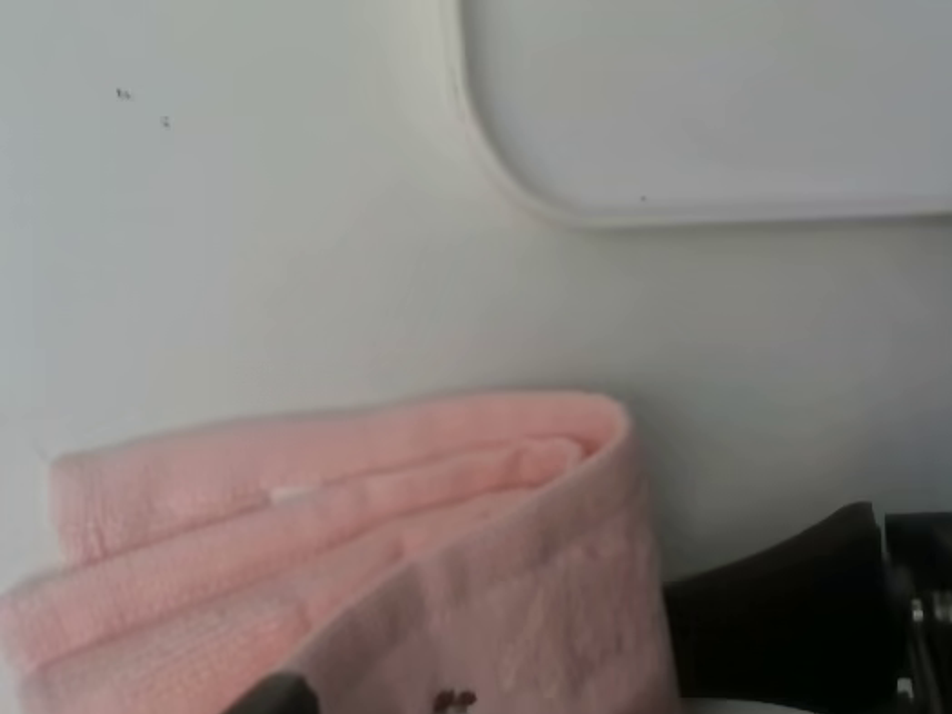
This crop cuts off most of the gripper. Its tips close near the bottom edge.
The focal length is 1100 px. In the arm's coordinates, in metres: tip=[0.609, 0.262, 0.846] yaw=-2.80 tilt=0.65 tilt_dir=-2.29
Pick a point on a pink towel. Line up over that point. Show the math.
Pink towel: at (446, 562)
Where the gripper would land: (405, 605)
Gap right in the image ≈ 0.007 m
Gap up in the image ≈ 0.006 m
Image right, in the arm's axes = (cos(yaw), sin(yaw)) = (cos(-2.80), sin(-2.80)) = (-0.942, -0.335)
Image up, in the arm's axes = (-sin(yaw), cos(yaw)) = (0.335, -0.942)
Move = gap right * image right + gap up * image up = 0.007 * (-0.942, -0.335) + 0.006 * (0.335, -0.942) = (-0.005, -0.008) m
New position = tip + move = (0.609, 0.262) + (-0.005, -0.008) = (0.604, 0.254) m
Length of the move = sqrt((-0.005)^2 + (-0.008)^2) = 0.009 m
Already lined up (within 0.02 m)? 0.009 < 0.02, so yes
